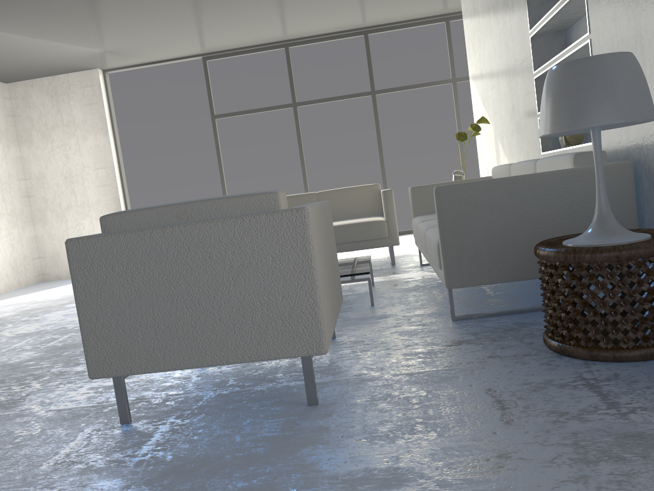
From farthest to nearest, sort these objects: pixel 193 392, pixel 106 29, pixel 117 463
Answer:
pixel 106 29 → pixel 193 392 → pixel 117 463

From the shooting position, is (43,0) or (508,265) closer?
(508,265)

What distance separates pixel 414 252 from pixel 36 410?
11.9 feet

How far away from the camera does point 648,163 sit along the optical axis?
7.30 feet

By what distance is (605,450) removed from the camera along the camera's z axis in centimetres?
121

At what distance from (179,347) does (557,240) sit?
1.36 m

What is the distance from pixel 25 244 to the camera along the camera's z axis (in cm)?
697

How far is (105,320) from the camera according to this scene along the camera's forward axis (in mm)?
1713

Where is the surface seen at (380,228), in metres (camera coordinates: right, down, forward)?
(0.41, -0.13, 4.40)

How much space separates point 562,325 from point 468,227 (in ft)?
2.15

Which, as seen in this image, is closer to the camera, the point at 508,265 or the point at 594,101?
the point at 594,101

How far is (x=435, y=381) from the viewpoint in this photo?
1.76m

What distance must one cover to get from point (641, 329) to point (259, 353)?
114cm

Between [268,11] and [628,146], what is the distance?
13.9 ft

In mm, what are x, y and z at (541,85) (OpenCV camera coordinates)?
(1346, -998, 3548)

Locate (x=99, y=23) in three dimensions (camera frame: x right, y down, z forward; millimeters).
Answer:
(-2156, -2095, 5363)

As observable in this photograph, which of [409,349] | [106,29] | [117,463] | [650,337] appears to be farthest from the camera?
[106,29]

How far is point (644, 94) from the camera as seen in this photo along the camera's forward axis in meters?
1.71

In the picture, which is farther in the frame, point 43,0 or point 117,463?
point 43,0

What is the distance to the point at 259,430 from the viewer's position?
5.15ft

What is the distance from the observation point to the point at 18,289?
663 centimetres

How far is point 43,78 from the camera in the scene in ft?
22.8

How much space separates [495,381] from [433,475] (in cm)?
57
